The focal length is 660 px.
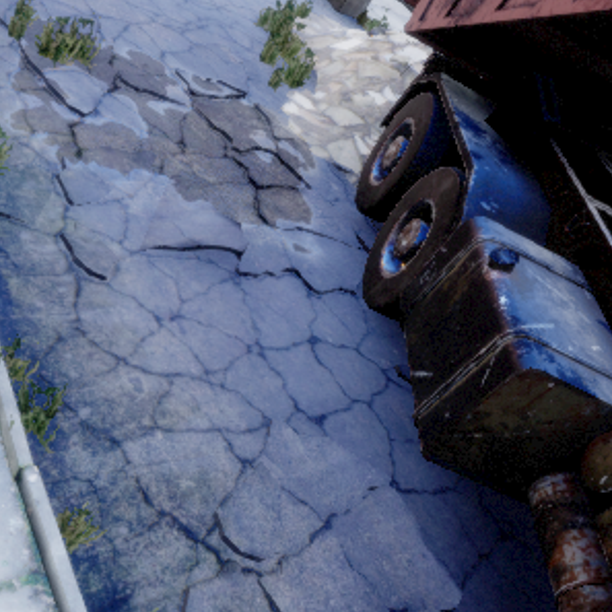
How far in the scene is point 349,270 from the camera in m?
6.19

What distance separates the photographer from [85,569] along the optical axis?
2.90 metres

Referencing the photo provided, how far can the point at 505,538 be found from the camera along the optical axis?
4787 mm

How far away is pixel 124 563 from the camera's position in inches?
120

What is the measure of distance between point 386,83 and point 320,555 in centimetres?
682

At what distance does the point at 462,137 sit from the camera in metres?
5.52

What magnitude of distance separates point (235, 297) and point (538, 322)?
2.19 m

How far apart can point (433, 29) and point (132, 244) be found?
154 inches

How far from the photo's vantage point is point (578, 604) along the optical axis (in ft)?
10.2

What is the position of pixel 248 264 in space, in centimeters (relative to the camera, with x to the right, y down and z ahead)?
(-50, -32, 538)

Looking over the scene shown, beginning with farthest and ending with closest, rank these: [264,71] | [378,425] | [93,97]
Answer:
[264,71]
[93,97]
[378,425]

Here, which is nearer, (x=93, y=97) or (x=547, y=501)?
(x=547, y=501)

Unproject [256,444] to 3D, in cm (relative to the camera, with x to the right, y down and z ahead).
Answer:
(-33, 87, 409)

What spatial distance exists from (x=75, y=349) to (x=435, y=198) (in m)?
3.13

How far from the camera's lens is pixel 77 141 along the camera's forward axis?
5372 mm

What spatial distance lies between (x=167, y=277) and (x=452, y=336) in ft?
6.70

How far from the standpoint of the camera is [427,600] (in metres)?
3.94

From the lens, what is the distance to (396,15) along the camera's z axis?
1521 centimetres

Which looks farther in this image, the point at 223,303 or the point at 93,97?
the point at 93,97

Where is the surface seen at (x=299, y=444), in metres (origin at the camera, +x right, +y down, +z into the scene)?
(-0.06, 0.90, 4.26)

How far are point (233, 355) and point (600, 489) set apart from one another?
2.28 metres

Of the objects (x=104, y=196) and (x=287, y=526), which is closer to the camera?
(x=287, y=526)

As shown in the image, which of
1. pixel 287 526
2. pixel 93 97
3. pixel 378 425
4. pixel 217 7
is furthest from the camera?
pixel 217 7
